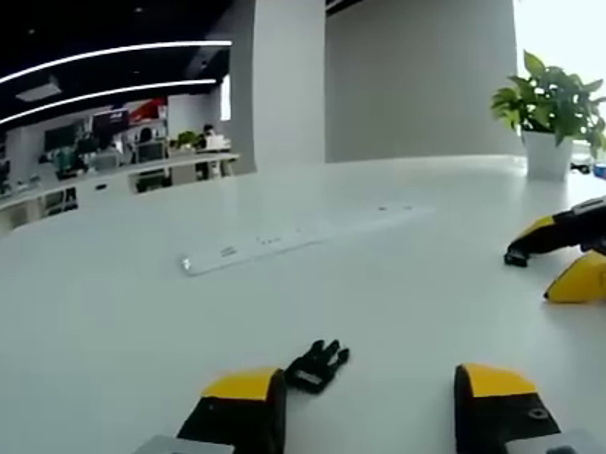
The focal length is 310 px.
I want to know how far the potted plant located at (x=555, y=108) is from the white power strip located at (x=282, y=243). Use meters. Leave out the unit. 0.72
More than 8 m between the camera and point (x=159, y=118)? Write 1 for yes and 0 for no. 0
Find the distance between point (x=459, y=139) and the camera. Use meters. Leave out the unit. 2.13
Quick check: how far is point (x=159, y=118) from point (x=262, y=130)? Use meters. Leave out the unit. 3.35
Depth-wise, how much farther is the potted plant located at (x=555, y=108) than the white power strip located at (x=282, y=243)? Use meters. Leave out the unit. 0.24
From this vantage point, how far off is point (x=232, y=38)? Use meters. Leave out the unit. 2.33
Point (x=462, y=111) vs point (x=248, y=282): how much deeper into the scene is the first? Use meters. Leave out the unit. 1.84
